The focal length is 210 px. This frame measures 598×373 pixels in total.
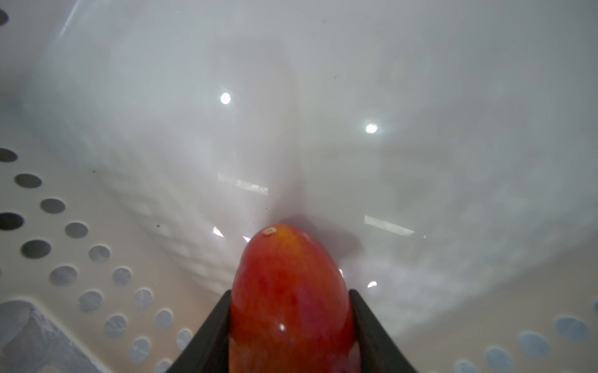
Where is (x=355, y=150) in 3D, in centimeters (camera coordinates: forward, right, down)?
(9.3, 2.8, -1.3)

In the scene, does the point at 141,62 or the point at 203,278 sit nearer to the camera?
the point at 141,62

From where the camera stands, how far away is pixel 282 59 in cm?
8.4

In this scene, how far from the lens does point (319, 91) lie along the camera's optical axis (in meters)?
0.09

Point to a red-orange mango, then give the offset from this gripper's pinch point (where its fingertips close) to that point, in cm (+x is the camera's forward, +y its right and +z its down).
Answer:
(291,291), offset (-2.2, -0.1, -1.5)

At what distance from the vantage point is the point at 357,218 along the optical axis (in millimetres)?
105

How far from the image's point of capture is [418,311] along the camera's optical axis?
11.4 centimetres

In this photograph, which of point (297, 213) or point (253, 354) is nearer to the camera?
point (253, 354)

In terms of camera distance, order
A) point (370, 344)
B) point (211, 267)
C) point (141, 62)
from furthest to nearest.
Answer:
point (211, 267), point (141, 62), point (370, 344)

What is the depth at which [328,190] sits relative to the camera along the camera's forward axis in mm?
101

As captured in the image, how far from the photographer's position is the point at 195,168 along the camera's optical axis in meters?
0.10

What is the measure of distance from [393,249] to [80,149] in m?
0.17

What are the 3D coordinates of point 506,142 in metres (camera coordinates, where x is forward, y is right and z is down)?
(0.085, 0.087, -0.015)

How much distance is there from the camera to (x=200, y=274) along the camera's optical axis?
0.13 meters

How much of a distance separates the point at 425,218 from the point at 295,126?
0.244ft

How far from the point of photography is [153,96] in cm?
9.6

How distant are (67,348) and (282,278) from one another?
21.8cm

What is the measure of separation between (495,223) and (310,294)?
91 millimetres
